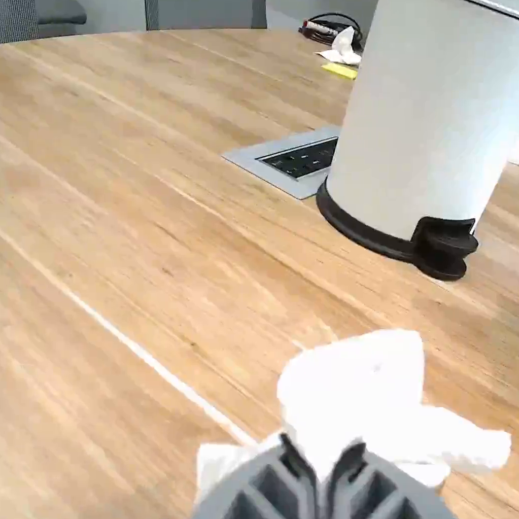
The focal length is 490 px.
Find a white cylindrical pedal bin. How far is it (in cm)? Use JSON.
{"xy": [471, 26], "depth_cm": 36.0}
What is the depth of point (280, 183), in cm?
54.9
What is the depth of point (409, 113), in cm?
41.8
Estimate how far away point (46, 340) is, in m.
0.300
